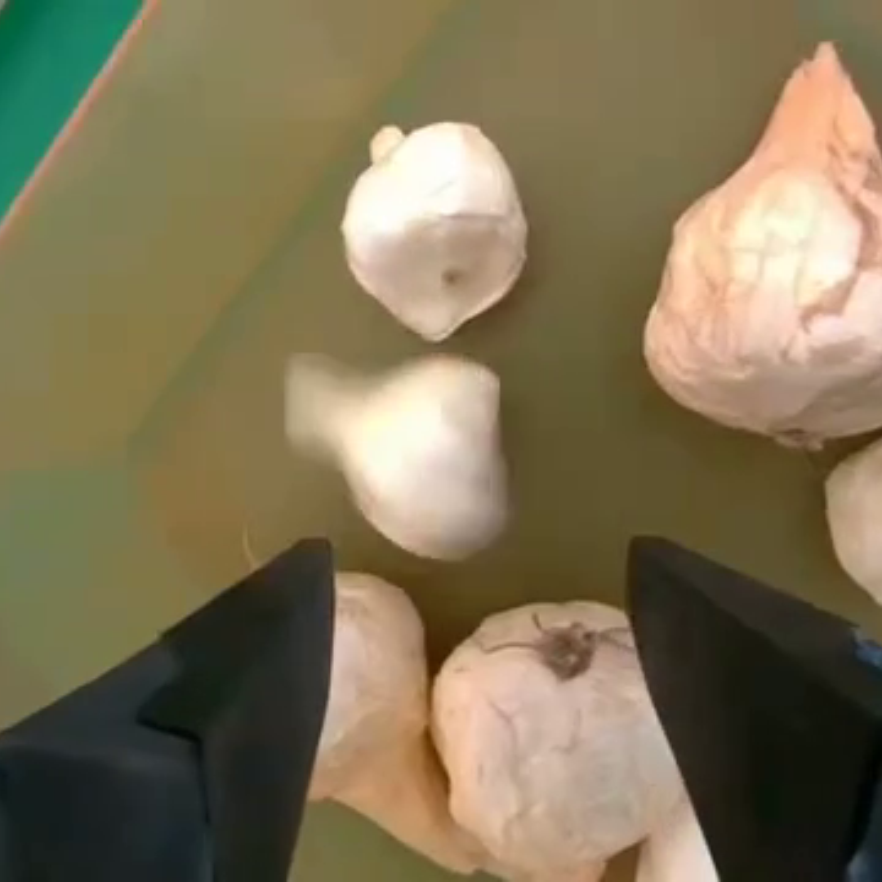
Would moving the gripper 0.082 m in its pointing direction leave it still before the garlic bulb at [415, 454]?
No.
